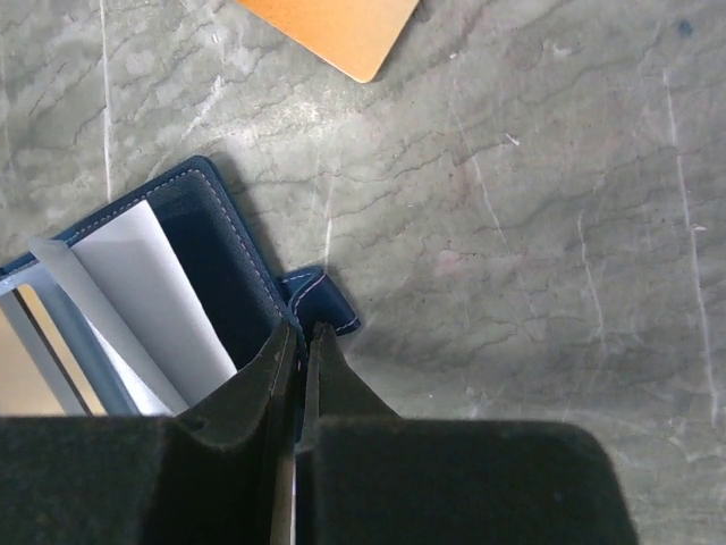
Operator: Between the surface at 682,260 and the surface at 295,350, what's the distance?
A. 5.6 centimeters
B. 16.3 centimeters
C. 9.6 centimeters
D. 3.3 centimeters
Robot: C
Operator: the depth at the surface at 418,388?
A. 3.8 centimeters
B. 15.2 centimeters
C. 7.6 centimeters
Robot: B
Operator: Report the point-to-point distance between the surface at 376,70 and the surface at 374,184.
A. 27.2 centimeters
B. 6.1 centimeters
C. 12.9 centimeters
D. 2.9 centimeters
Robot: D
